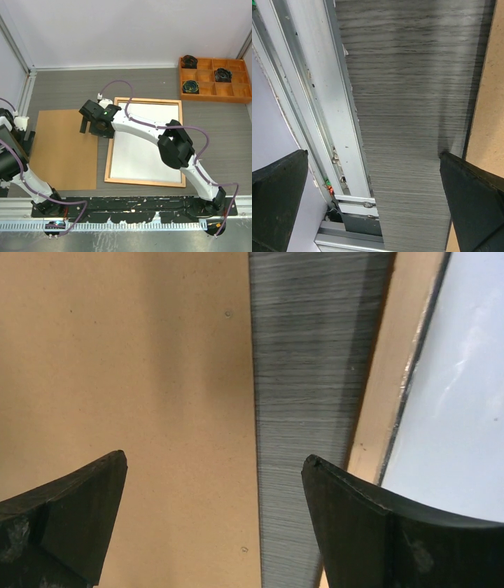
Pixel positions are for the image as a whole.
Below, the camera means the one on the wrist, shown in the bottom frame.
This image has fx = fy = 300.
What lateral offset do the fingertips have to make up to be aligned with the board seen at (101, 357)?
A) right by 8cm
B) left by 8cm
B)
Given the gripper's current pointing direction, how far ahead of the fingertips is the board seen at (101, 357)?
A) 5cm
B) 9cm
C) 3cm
B)
